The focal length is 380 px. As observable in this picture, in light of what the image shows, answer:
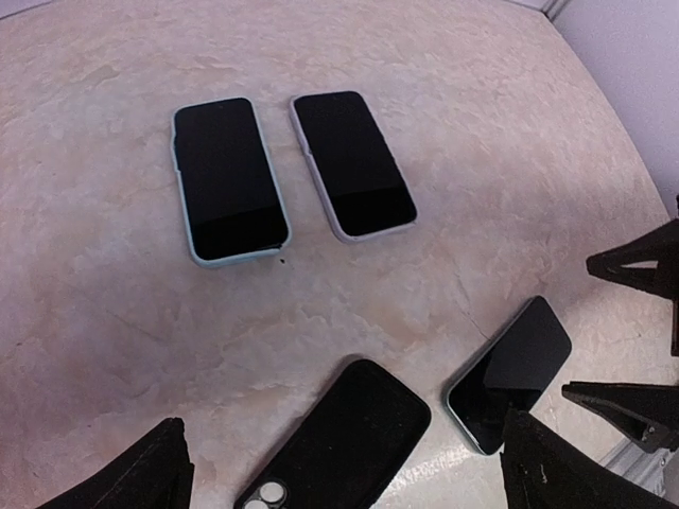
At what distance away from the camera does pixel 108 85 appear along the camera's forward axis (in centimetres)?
29.4

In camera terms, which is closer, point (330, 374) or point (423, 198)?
point (330, 374)

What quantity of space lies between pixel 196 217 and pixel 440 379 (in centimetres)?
22.1

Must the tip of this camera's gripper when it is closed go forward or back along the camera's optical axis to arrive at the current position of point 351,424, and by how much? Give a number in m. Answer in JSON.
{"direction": "forward", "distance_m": 0.149}

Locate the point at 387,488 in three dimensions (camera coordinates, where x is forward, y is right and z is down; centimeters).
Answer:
(23.5, 3.4, 17.0)

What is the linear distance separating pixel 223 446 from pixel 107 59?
382 millimetres

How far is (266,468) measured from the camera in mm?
221

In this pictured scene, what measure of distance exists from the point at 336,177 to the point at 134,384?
22.0 cm

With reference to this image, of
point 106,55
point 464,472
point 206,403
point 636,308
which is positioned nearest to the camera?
point 206,403

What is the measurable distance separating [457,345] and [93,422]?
28.2cm

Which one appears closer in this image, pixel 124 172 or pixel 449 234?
pixel 124 172

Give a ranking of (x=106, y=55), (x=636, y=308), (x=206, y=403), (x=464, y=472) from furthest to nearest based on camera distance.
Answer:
(x=636, y=308) → (x=106, y=55) → (x=464, y=472) → (x=206, y=403)

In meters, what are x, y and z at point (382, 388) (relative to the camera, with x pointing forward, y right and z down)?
(0.257, 0.030, 0.096)

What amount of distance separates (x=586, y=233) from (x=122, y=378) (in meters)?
0.477

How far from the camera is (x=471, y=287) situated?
309 millimetres

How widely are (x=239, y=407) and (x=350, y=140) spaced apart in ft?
0.764

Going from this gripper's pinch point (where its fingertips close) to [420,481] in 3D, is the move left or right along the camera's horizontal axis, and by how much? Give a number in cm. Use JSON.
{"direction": "right", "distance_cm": 5.9}

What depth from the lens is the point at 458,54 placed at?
430 mm

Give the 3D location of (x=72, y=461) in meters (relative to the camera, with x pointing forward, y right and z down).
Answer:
(0.187, -0.188, 0.145)

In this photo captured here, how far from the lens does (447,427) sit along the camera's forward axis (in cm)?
26.1

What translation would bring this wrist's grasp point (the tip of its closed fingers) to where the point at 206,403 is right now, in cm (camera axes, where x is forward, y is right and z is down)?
(13.5, -9.2, 5.0)

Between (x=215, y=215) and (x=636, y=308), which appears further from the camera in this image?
(x=636, y=308)

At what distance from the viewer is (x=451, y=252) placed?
31.6cm

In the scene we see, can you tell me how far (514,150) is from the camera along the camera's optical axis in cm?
38.7

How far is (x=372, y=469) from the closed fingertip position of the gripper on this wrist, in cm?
17.5

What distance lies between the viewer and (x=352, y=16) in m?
0.407

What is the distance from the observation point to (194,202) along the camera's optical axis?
0.264 m
